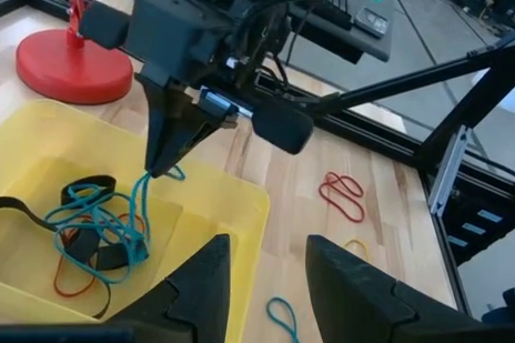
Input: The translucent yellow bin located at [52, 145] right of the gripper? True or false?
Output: false
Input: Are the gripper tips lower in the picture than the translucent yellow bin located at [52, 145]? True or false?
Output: true
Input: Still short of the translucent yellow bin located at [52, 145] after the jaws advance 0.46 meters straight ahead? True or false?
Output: false
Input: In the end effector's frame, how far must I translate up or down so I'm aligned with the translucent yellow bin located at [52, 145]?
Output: down 0.033 meters
